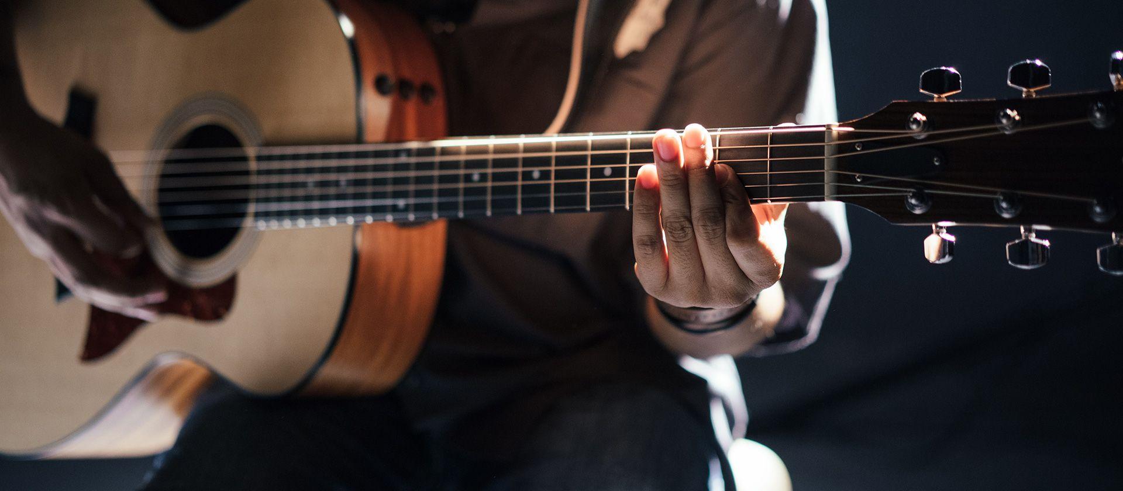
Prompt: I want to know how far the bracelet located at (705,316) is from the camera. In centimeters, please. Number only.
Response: 56.5

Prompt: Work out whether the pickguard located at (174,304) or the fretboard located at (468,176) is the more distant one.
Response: pickguard

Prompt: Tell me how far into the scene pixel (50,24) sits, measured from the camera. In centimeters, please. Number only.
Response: 70.7

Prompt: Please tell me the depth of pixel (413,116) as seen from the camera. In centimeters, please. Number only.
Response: 60.8

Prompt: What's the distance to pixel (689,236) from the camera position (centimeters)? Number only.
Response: 45.1

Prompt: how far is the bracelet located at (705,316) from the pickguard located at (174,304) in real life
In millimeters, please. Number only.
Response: 384

